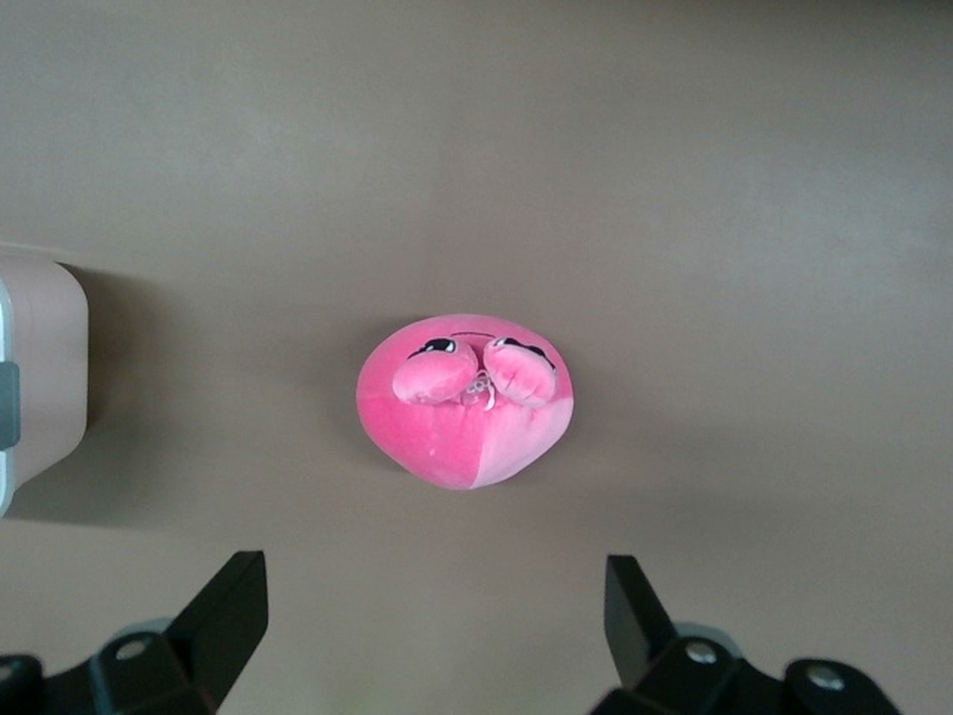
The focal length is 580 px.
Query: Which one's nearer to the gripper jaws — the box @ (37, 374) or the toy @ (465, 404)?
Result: The toy
